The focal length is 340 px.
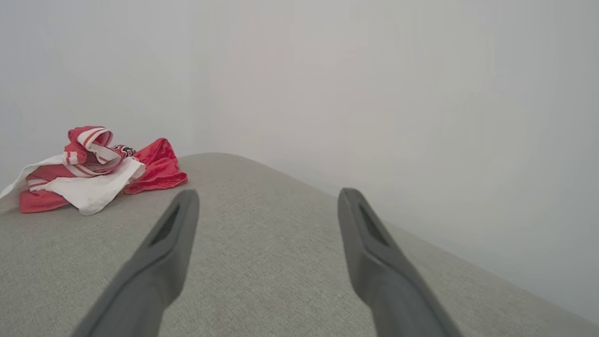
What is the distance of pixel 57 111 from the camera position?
74.3 cm

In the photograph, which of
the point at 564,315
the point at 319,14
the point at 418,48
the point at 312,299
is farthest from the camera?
the point at 319,14

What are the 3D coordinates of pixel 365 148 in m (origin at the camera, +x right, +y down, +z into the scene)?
(0.116, -0.036, 0.635)

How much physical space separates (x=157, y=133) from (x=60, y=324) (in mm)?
736

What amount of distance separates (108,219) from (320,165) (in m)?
0.42

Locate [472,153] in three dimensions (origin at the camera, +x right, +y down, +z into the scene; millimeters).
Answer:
(251, -22, 535)

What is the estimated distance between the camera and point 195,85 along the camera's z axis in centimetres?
93.2

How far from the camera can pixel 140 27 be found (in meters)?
0.82

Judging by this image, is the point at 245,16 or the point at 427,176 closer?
the point at 427,176

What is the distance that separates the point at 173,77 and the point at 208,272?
2.412ft

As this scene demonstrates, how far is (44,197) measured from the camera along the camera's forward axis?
0.41m

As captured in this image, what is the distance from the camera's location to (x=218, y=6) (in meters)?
0.78

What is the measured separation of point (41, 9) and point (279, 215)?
0.68m

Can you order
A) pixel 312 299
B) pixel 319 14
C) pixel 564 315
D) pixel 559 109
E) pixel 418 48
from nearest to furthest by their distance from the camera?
pixel 312 299, pixel 564 315, pixel 559 109, pixel 418 48, pixel 319 14

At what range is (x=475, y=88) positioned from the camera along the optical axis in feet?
1.65

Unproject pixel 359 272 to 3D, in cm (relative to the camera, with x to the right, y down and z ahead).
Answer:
(1.4, 2.5, 8.7)

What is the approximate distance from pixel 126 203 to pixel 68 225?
0.07 metres

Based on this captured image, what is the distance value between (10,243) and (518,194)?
64.6 centimetres

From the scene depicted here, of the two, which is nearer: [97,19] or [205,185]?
[205,185]

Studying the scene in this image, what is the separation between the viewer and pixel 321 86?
0.66 m

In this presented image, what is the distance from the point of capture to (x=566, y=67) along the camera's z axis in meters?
0.44

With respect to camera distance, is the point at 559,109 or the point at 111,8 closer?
the point at 559,109

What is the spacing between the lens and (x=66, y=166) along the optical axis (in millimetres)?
420
